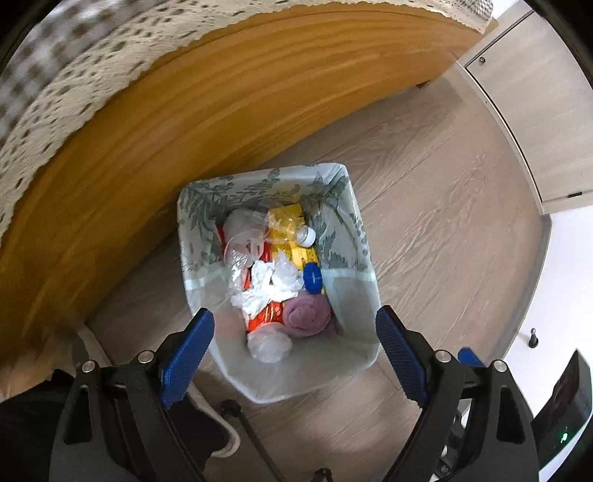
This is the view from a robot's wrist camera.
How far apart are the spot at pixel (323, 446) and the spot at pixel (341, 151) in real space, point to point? 73.8 cm
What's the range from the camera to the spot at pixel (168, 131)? 13.9 cm
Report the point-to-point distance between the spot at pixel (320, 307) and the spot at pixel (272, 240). 14.1 cm
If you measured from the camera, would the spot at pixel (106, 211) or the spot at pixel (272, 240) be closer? the spot at pixel (106, 211)
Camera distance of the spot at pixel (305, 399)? 43.6 cm
